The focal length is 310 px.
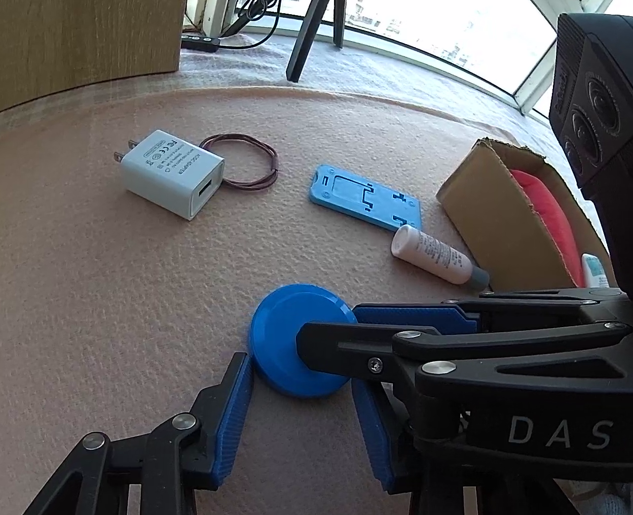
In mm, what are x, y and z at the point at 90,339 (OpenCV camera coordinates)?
(-95, 33, 103)

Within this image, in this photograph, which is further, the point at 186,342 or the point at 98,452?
the point at 186,342

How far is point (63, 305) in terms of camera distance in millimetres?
105

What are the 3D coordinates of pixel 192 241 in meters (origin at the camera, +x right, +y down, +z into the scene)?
(-0.061, -0.009, 0.146)

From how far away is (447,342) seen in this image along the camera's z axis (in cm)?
6.8

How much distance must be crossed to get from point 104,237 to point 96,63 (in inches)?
7.46

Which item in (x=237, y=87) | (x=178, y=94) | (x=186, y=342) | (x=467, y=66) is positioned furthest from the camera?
(x=467, y=66)

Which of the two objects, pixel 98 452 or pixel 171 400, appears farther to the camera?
pixel 171 400

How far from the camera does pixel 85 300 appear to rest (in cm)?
11.1

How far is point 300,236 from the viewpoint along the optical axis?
0.555ft

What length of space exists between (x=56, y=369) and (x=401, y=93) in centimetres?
44.1

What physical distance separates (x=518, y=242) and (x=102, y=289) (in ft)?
0.779

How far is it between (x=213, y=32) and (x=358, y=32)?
0.264 metres

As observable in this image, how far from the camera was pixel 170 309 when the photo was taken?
12.4 cm

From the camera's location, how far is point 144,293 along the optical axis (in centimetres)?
12.3

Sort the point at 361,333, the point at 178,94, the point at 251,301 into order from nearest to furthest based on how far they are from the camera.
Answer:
the point at 361,333
the point at 251,301
the point at 178,94

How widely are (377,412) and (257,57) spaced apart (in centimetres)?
35.4

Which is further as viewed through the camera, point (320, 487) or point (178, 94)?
point (178, 94)

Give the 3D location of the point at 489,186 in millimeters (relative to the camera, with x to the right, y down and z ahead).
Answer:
(118, -50, 187)

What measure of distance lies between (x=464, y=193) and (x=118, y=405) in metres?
0.242

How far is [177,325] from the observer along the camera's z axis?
121 millimetres

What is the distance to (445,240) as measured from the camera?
0.701ft

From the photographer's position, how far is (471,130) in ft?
1.254
